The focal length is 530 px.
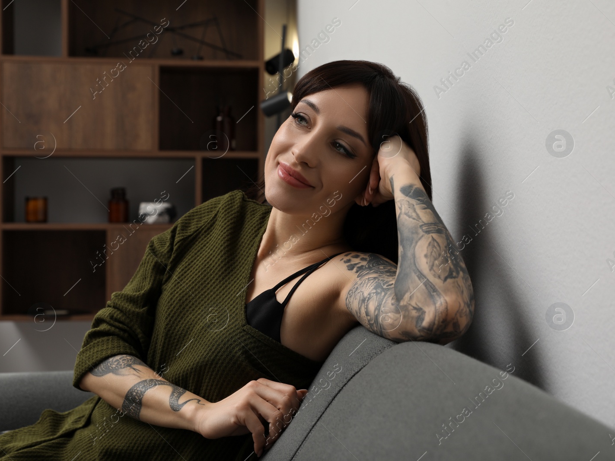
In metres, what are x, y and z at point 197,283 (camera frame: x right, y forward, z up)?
(-0.22, 1.07, -0.11)

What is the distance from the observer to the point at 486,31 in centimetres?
84

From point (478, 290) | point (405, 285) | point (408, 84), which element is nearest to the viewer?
point (405, 285)

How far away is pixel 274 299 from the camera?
38.1 inches

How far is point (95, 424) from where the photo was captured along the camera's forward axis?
109 cm

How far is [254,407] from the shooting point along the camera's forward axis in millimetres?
813

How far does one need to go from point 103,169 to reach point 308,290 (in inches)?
99.1

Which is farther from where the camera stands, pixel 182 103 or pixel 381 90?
pixel 182 103

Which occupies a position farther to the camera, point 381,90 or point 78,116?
point 78,116

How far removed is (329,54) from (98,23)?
1.67 meters

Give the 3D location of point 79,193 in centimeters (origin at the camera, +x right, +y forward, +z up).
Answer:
(-134, 310, 22)

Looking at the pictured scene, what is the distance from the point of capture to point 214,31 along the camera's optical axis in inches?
125

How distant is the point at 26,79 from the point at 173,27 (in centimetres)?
88

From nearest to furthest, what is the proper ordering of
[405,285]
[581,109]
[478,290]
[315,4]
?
[581,109], [405,285], [478,290], [315,4]

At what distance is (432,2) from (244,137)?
222cm

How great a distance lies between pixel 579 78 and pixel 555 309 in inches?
10.4

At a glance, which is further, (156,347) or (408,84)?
(408,84)

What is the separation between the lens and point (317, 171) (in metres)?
0.97

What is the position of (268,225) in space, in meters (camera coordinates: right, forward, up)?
(-0.09, 1.16, 0.01)

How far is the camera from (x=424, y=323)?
2.29 ft

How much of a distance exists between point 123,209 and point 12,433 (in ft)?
6.22

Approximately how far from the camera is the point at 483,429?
1.46 feet

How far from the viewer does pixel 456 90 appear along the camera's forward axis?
103cm
